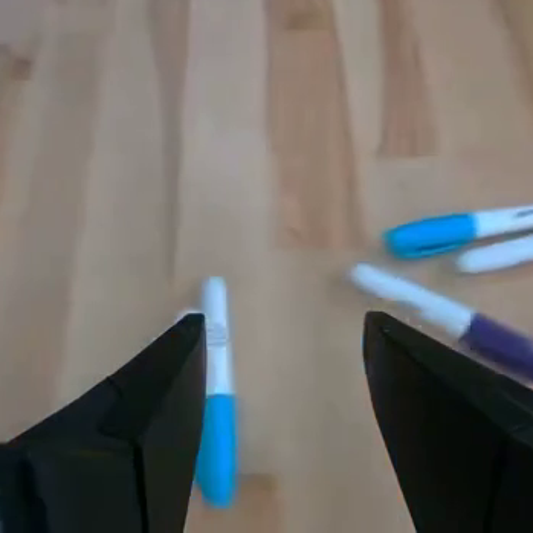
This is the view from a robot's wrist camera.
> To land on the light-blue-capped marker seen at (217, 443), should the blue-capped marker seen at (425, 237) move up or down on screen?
down
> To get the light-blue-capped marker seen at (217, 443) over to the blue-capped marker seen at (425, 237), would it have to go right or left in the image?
right
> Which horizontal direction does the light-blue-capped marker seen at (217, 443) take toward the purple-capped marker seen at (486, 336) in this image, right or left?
right
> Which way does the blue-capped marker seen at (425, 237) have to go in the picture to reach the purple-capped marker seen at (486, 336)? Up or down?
down
